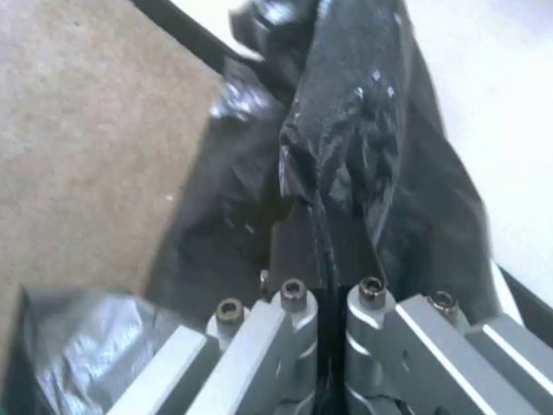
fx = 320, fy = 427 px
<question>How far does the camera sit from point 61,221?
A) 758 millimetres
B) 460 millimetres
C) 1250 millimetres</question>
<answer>B</answer>
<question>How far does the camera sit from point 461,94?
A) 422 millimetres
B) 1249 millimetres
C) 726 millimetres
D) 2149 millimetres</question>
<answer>A</answer>
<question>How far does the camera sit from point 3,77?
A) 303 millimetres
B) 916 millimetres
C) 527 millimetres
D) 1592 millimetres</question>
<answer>C</answer>
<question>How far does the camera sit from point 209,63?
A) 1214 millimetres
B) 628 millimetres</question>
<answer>B</answer>
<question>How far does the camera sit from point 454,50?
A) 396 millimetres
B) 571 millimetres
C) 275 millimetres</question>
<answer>A</answer>
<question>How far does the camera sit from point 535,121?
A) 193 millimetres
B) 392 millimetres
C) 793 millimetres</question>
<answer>B</answer>
